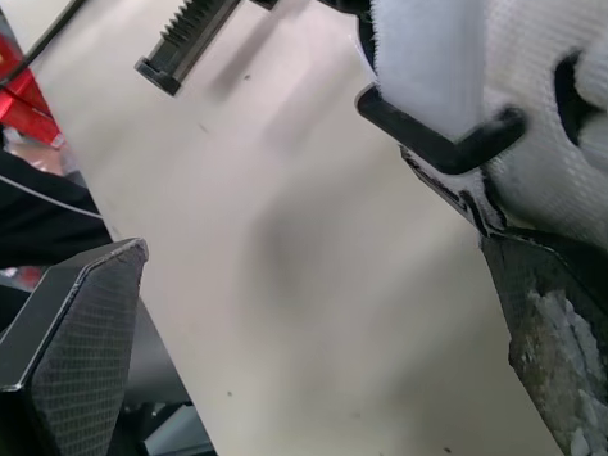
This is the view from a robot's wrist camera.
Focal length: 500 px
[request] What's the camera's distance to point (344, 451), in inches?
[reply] 5.3 in
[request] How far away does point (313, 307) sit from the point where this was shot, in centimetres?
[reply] 15.2 cm
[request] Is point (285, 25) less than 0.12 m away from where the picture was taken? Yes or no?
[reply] no
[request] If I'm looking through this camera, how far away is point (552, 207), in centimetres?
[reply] 8.3 cm
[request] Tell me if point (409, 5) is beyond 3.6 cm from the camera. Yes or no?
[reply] yes
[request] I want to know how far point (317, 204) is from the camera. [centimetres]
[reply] 16.3 cm
